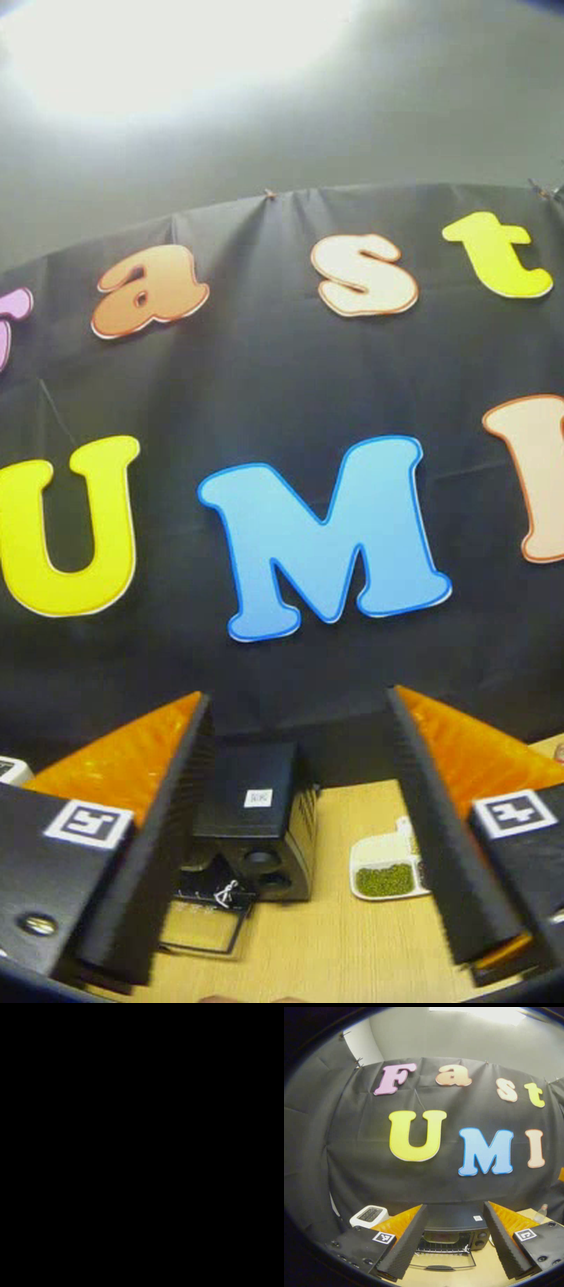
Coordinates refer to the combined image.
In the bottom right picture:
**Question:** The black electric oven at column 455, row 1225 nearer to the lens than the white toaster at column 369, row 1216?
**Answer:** yes

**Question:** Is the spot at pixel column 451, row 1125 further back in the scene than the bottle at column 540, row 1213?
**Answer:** yes

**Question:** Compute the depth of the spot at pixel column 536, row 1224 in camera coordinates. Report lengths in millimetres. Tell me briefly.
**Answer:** The range from the camera to the spot at pixel column 536, row 1224 is 52 mm.

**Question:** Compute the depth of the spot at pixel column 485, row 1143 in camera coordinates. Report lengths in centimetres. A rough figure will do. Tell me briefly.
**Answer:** The distance between the lens and the spot at pixel column 485, row 1143 is 66 cm.

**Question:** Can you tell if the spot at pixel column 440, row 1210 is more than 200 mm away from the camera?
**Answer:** yes

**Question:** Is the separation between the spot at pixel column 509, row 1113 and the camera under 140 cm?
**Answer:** yes

